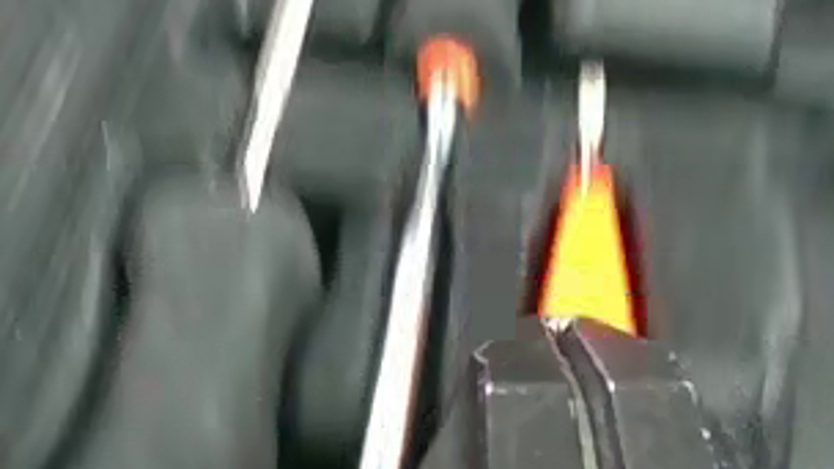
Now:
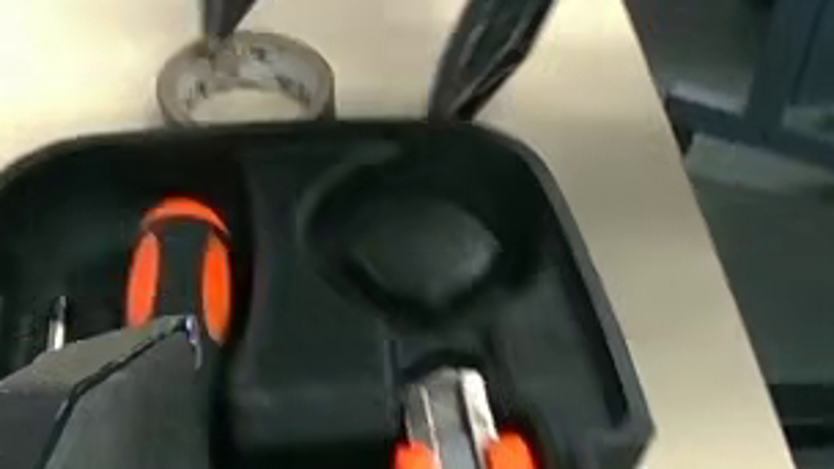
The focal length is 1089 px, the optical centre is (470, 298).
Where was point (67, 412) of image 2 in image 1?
on the gripper
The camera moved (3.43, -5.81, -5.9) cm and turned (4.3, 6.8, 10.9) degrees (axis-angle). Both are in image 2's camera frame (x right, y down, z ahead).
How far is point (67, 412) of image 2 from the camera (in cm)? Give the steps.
Same point in image 1: it moves with the camera, so can't triangulate
Depth ≈ 7.5 cm
